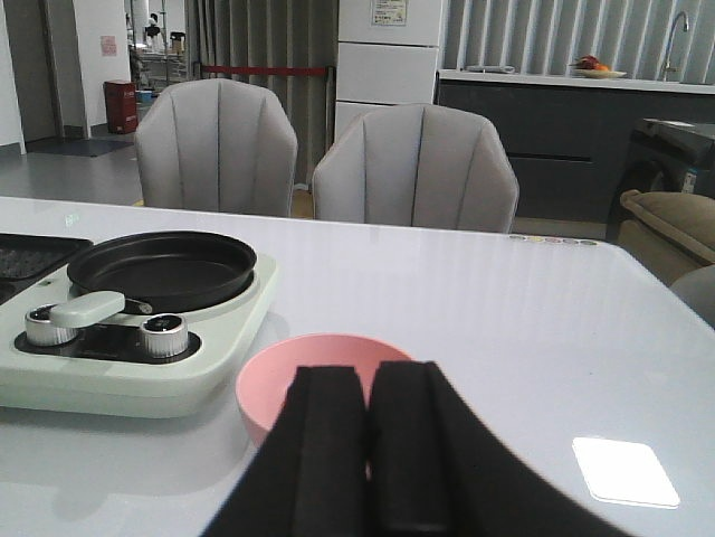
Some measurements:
Comparing point (38, 514) and point (589, 358), the more distant object is point (589, 358).
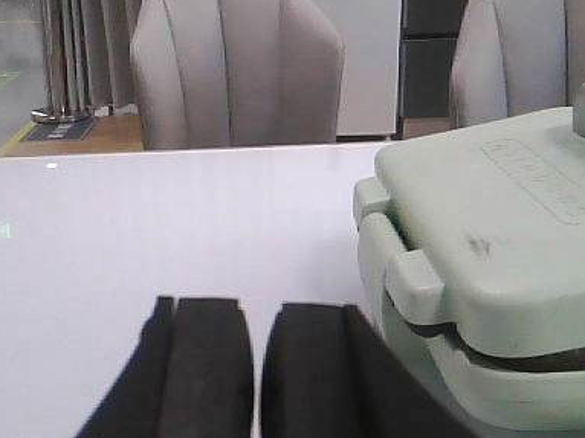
Comparing point (219, 222) and point (246, 382), the more distant object is point (219, 222).
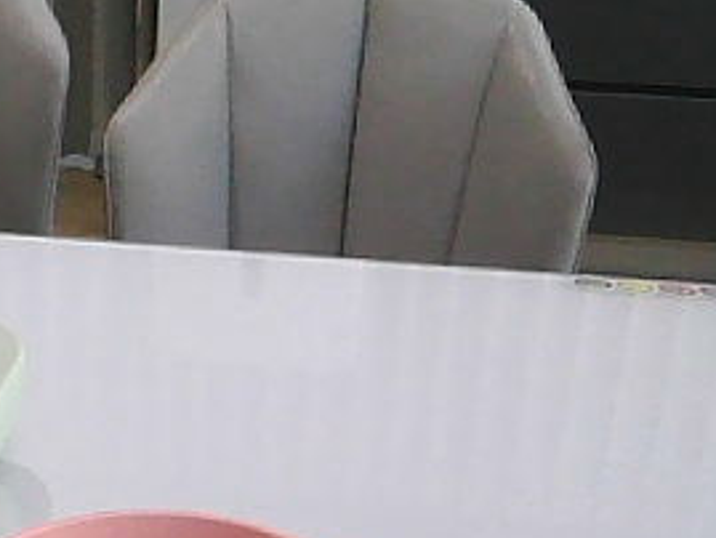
Comparing point (528, 46) and point (222, 475), the more distant object is point (528, 46).
